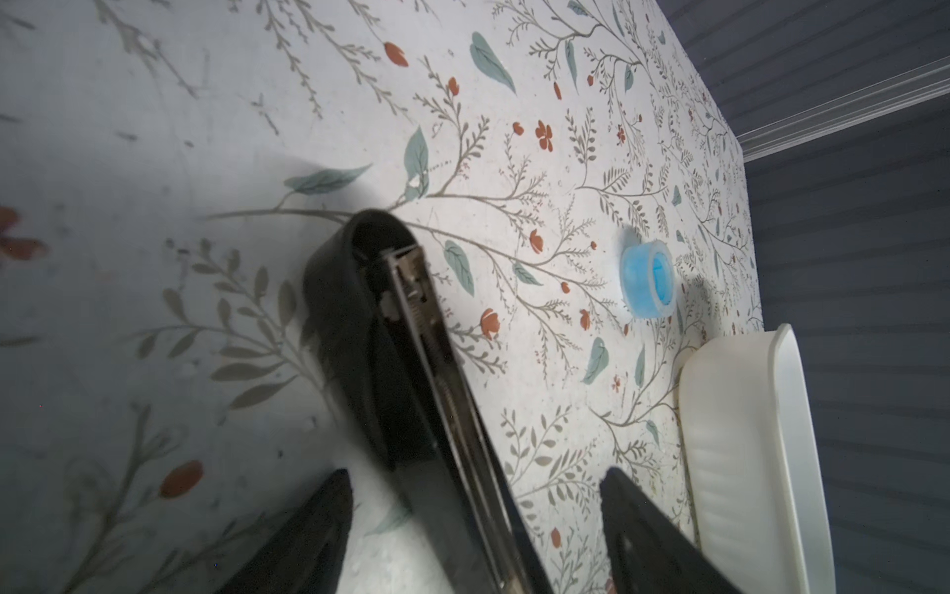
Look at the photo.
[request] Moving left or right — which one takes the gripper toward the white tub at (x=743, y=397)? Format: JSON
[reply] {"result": "right"}
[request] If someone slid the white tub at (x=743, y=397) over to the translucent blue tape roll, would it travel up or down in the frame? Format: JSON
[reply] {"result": "up"}
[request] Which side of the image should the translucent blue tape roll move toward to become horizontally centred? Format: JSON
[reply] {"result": "left"}
